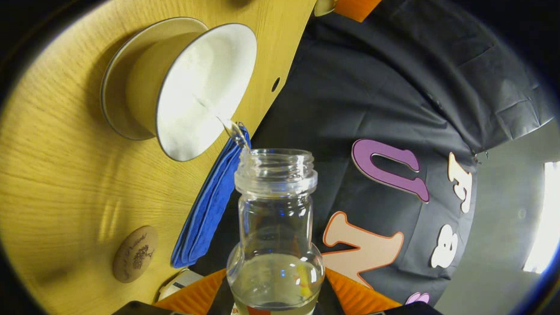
more remote of point (209, 196) and point (412, 285):
point (412, 285)
how much farther point (391, 285) is than point (152, 83):
41 centimeters
3D distance between point (282, 276) and point (357, 279):
59 centimeters
camera range gap point (357, 279) over point (282, 276):
38 centimeters
